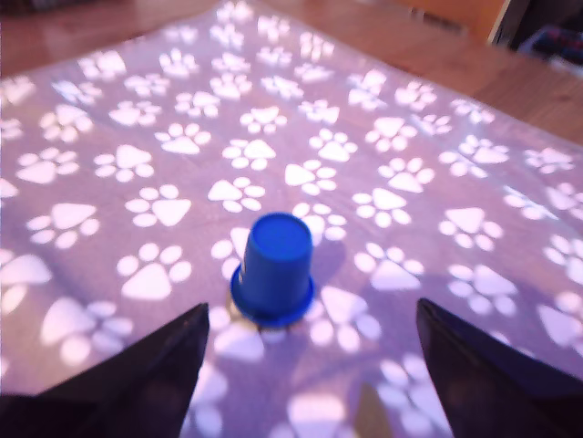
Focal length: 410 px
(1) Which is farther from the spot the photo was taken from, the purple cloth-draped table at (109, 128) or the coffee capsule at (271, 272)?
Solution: The purple cloth-draped table
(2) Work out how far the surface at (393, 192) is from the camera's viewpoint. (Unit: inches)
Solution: About 9.7 in
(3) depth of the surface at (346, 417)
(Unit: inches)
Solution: About 5.9 in
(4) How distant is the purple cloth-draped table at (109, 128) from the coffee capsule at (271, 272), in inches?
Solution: About 6.9 in
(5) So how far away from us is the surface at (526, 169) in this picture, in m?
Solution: About 0.276 m
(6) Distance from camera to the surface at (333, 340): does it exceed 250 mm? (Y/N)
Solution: N
